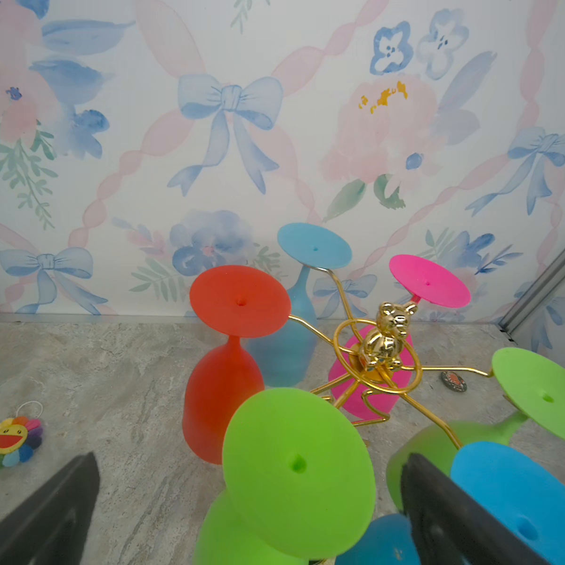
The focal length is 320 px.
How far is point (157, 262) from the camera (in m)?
0.574
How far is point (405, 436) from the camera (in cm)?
53.1
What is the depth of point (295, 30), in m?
0.403
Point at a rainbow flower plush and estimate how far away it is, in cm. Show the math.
Position in the image: (9, 442)
Edge pixels: (0, 422), (16, 464)
Size in the image = sqrt((16 - 0)**2 + (464 - 422)**2) = 45 px
True size ~ 6.0 cm
Distance from the camera = focal length * true size / size in the image = 320 * 6.0 / 45 = 42.7 cm
